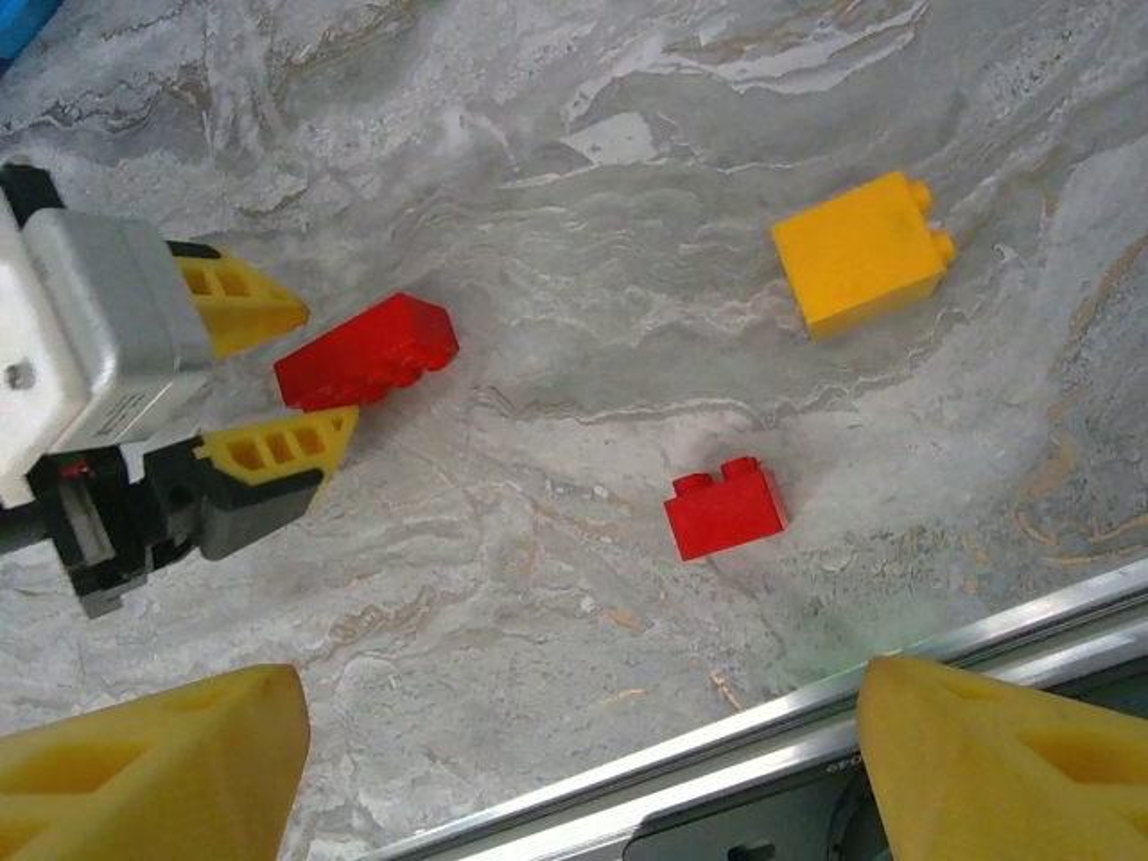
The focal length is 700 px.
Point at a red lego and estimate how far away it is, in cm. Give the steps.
Pixel: (400, 339)
Opposite edges: (284, 400), (446, 316)
Size in the image = √((446 - 284)² + (400 - 316)²) = 182 px
Actual size ≈ 7.0 cm
Distance from the camera = focal length · actual size / size in the image = 700 · 7.0 / 182 = 26.9 cm
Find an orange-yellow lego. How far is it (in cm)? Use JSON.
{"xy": [863, 255], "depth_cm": 19.6}
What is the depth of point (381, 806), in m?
0.28
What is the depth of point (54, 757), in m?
0.07
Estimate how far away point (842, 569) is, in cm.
22.5
